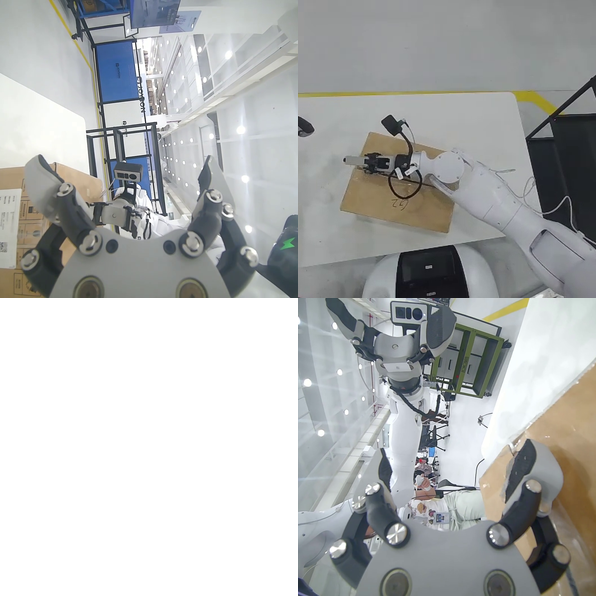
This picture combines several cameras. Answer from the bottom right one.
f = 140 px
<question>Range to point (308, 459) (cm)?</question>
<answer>The camera is 372.7 centimetres from point (308, 459).</answer>
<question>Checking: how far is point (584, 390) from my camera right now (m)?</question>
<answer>About 0.076 metres.</answer>
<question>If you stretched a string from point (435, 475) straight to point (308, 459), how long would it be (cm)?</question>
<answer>Just about 363.9 centimetres.</answer>
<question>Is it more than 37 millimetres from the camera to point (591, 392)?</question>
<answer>yes</answer>
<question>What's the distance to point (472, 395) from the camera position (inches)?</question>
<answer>The depth is 63.0 inches.</answer>
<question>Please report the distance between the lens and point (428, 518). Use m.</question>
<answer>0.901 metres.</answer>
